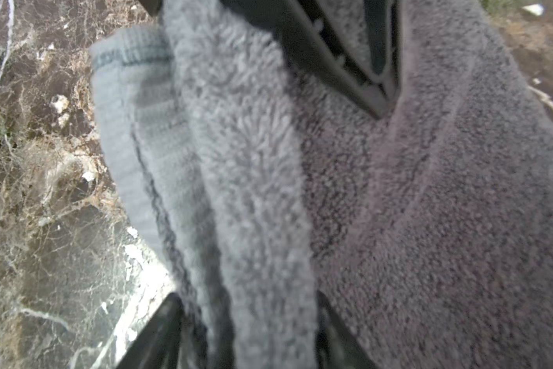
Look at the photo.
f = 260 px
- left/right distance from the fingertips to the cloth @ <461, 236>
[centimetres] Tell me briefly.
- Taken left-right from the claw, the cloth @ <461, 236> is located 10.2 centimetres to the right.
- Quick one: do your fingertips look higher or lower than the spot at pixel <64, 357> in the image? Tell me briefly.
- The fingertips are higher in the image.
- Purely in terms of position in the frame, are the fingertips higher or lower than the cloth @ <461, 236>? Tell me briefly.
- In the frame, the fingertips appear lower than the cloth @ <461, 236>.
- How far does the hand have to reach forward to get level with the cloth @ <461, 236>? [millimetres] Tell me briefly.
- For the fingertips to be even with the cloth @ <461, 236>, the arm must advance 29 millimetres.
